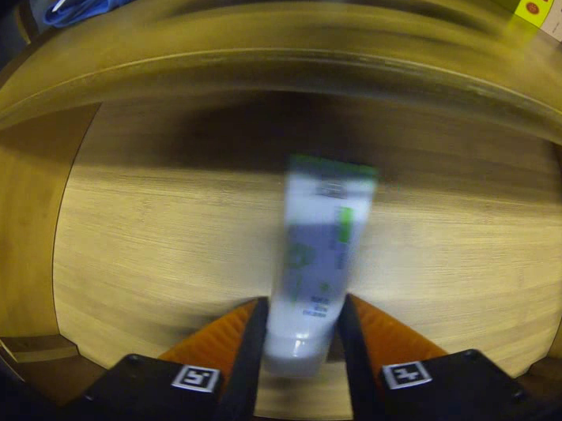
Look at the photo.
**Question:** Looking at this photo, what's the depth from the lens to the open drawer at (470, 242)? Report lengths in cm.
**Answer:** 14.2 centimeters.

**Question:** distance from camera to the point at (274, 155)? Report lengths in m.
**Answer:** 0.159 meters.

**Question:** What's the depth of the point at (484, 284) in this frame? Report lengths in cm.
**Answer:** 13.8 centimeters.

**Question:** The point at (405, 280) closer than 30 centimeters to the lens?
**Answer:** Yes.

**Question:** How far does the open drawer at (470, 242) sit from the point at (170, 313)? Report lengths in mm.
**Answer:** 220 millimeters.

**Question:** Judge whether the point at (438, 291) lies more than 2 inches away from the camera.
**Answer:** Yes.

